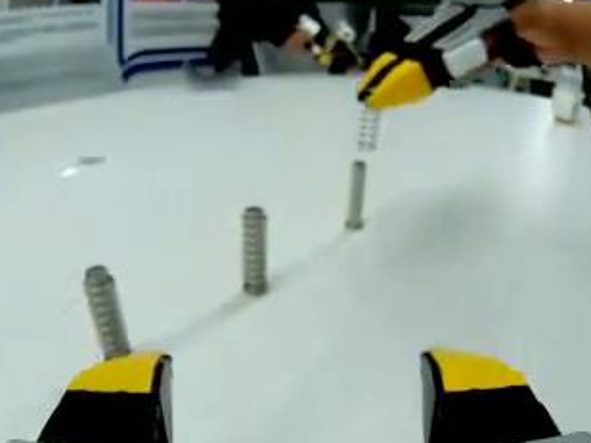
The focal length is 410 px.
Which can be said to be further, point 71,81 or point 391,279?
point 71,81

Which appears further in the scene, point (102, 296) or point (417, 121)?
point (417, 121)

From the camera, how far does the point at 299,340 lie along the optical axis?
22.2 cm

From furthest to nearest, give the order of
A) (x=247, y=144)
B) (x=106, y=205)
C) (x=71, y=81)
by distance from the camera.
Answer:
(x=71, y=81), (x=247, y=144), (x=106, y=205)

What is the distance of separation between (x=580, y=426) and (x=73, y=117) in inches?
35.33

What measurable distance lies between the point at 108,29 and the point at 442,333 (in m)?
2.345

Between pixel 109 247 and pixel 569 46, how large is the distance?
0.417 metres

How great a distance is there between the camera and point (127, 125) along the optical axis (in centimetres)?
67.1

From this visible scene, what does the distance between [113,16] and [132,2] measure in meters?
0.150

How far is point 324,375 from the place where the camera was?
19.8 cm

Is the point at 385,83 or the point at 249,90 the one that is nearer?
the point at 385,83

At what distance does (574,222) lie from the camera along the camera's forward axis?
358 millimetres

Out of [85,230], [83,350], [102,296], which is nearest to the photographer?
[102,296]

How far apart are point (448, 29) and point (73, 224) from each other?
36.6 cm

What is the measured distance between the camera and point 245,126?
0.679m

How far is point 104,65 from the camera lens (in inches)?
40.08

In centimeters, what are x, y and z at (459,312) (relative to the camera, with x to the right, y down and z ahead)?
(10.5, 6.1, 24.3)

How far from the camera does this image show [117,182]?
421 millimetres

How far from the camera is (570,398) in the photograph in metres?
0.166

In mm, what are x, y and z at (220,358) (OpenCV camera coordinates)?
(-39, 74, 206)

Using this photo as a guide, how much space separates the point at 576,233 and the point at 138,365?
39.6 cm

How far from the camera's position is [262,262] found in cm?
25.3

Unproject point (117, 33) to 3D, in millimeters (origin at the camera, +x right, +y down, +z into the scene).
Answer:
(-1030, -1055, 1989)
